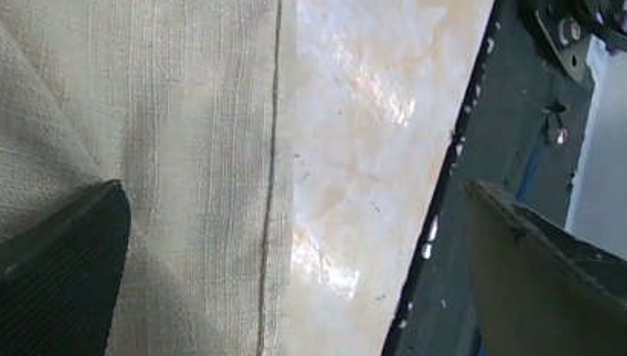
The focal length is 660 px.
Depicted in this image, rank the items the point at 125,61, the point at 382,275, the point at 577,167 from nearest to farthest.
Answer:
the point at 125,61
the point at 382,275
the point at 577,167

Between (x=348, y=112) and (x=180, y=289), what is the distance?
84mm

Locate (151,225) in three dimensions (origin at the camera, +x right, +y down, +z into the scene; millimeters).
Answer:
(-40, 12, 164)

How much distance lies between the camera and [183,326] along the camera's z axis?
174 millimetres

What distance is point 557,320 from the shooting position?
98 millimetres

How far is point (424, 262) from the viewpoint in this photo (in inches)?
10.32

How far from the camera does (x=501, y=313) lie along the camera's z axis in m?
0.12

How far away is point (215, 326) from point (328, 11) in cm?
10.2

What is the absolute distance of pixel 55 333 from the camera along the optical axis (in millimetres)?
106

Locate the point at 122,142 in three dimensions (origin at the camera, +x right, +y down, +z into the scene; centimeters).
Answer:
(-4.6, -0.8, 15.6)

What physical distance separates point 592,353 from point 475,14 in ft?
0.73

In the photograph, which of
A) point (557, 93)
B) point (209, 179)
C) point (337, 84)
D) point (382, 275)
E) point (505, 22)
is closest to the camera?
point (209, 179)

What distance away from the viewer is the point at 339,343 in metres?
0.23

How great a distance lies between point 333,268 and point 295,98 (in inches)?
2.30

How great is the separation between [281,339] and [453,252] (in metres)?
0.10

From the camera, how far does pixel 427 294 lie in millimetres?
264

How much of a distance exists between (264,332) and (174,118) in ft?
0.23

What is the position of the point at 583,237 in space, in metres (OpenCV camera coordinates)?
(0.153, 0.033, 0.384)

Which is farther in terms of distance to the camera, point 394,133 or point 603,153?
point 603,153

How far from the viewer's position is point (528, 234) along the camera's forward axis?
0.368 feet

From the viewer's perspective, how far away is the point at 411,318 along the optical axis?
0.26 metres

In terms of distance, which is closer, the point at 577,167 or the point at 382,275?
the point at 382,275

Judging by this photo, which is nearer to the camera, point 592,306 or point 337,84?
point 592,306
